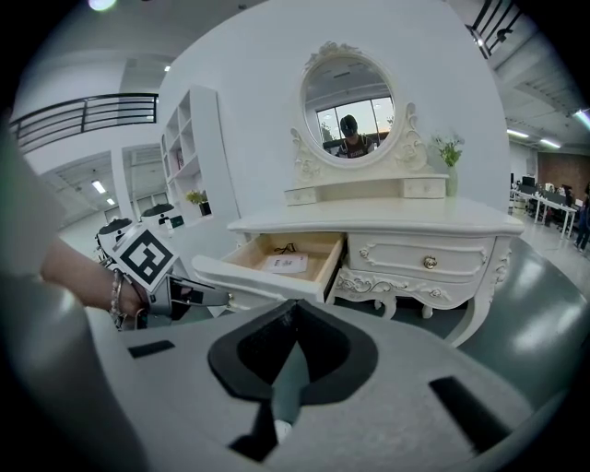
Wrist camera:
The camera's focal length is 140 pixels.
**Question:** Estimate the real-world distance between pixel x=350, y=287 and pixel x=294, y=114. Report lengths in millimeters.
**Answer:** 862 millimeters.

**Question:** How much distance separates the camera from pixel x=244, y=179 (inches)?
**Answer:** 40.2 inches.

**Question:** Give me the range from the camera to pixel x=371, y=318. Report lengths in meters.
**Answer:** 0.072 meters.

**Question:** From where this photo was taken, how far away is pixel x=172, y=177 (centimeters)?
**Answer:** 118.3 centimeters.

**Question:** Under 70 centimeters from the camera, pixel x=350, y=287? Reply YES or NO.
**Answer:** YES.

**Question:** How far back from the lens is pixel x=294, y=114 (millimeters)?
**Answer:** 629 millimeters.

